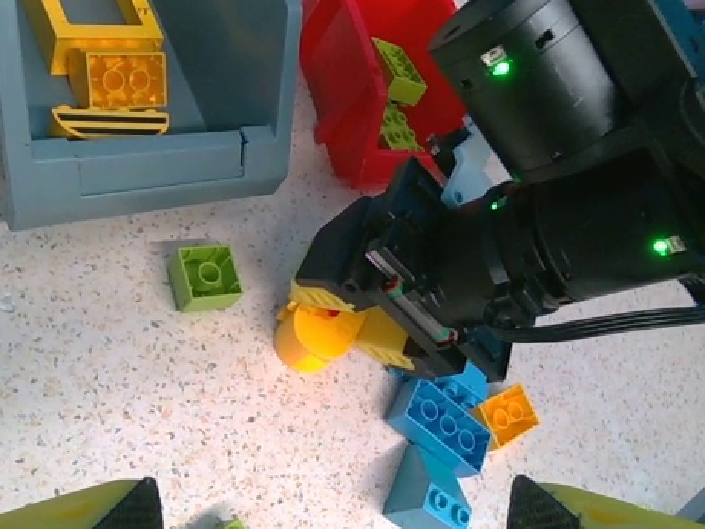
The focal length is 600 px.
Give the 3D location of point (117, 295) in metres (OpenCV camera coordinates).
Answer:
(-0.127, 0.017, 0.316)

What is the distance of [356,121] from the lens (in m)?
0.414

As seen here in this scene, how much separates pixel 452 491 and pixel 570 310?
9.94 inches

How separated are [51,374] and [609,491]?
1.322ft

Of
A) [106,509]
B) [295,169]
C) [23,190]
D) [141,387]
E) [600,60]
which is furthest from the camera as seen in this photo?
[295,169]

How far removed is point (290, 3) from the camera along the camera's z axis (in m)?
0.316

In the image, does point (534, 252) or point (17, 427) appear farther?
point (17, 427)

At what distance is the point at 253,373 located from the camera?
33.9 cm

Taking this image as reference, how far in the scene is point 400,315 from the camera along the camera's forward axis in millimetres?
275

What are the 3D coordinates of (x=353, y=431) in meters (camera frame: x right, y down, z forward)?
(0.000, 0.101, 0.357)

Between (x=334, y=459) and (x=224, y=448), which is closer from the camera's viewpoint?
(x=224, y=448)

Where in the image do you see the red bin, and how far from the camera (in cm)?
(350, 66), 41.8 cm

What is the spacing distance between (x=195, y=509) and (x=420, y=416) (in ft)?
0.475

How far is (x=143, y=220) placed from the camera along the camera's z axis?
13.56 inches

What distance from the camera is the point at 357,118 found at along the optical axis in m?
0.413

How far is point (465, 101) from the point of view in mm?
208

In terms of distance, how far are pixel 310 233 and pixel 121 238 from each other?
0.127 metres

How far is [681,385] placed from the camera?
572 mm
